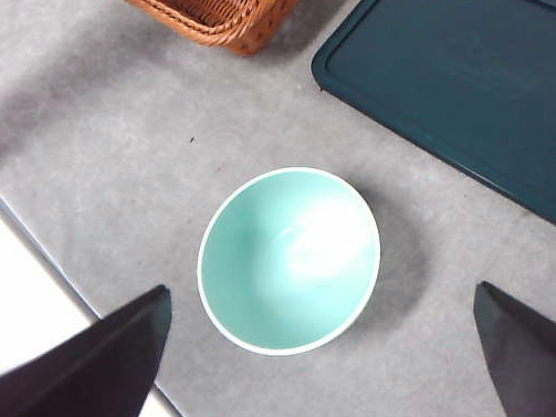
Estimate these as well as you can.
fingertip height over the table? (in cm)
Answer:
22.5 centimetres
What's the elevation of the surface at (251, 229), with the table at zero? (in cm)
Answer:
2.7 centimetres
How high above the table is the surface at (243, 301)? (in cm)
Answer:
2.9 centimetres
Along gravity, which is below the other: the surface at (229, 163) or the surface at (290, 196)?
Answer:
the surface at (229, 163)
